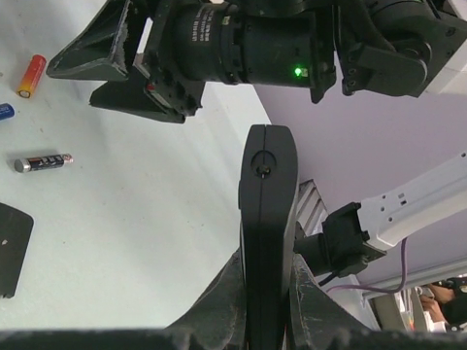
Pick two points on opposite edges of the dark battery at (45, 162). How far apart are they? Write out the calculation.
Physical size ≈ 4.1 cm
Edges: (15, 166), (72, 159)
Size in pixels = √((72 − 15)² + (166 − 159)²) = 57 px
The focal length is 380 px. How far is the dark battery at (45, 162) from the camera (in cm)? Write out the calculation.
Distance from the camera = focal length × physical size / size in pixels = 380 × 4.1 / 57 = 27.3 cm
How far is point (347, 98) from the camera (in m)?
0.776
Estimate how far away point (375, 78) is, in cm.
25.4
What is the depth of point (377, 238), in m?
0.492
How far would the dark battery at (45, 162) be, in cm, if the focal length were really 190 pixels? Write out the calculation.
Distance from the camera = focal length × physical size / size in pixels = 190 × 4.1 / 57 = 13.7 cm
